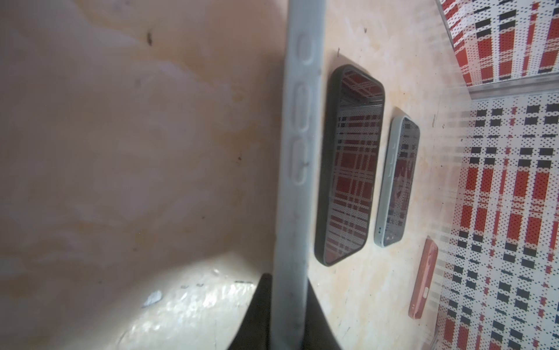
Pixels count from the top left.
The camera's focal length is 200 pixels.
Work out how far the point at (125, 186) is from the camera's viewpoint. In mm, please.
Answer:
approximately 77 mm
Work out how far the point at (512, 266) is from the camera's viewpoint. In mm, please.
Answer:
approximately 556 mm
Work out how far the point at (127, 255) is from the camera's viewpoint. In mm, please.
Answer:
approximately 80 mm
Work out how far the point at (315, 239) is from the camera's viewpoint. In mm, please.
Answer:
approximately 158 mm
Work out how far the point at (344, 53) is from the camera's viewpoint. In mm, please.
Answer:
approximately 159 mm
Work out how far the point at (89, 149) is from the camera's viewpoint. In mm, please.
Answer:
approximately 69 mm
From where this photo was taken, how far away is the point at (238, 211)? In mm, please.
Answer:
approximately 111 mm
